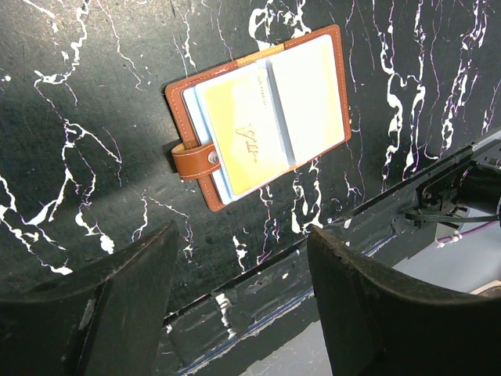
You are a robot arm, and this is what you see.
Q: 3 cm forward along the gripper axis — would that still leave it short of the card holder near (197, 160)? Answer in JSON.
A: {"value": true}
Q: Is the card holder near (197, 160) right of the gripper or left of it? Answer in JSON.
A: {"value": "left"}
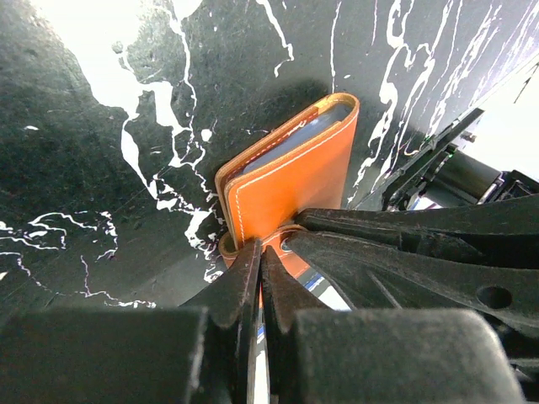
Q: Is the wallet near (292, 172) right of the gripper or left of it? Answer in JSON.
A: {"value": "right"}
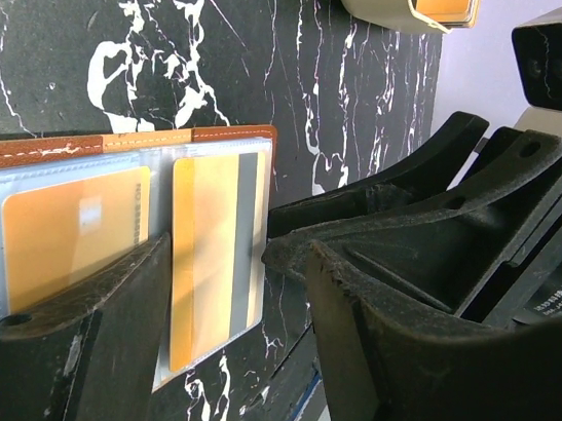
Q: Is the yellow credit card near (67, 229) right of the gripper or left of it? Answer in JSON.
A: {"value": "left"}
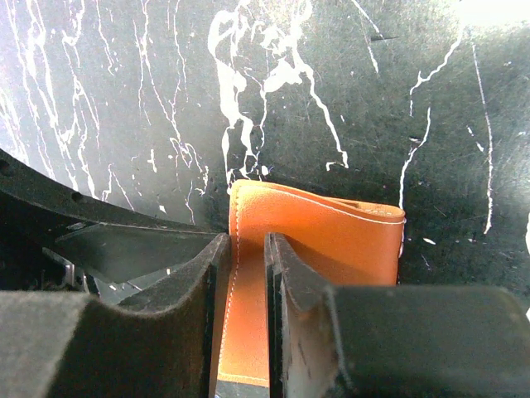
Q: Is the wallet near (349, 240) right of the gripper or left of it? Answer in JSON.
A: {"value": "right"}
